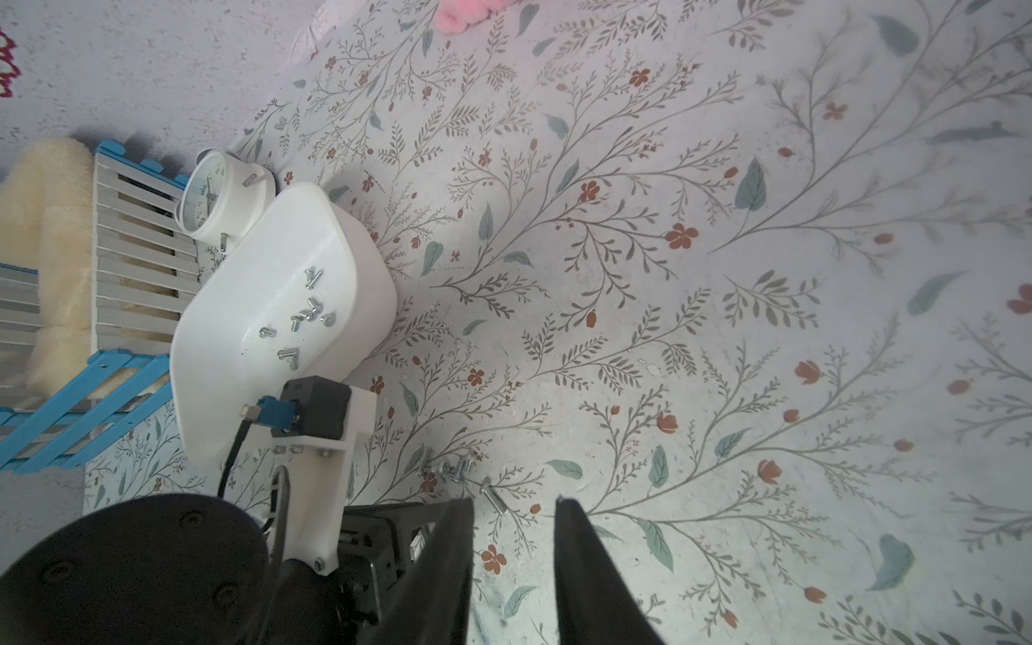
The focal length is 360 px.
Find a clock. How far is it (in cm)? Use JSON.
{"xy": [231, 189], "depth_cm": 40.9}
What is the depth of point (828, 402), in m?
0.199
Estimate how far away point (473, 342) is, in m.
0.300
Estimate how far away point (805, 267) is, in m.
0.214
